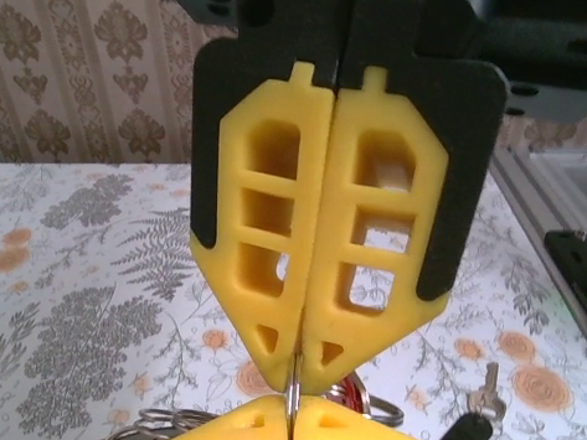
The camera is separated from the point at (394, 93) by 7.8 cm.
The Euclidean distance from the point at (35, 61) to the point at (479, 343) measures 64.0 cm.
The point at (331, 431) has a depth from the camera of 7.3 cm.
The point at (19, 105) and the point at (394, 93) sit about 74.2 cm from each other.
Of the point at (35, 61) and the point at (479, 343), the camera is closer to the point at (479, 343).
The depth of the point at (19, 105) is 68.2 cm.
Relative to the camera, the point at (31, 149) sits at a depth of 72.1 cm.
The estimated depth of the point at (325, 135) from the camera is 8.2 cm.
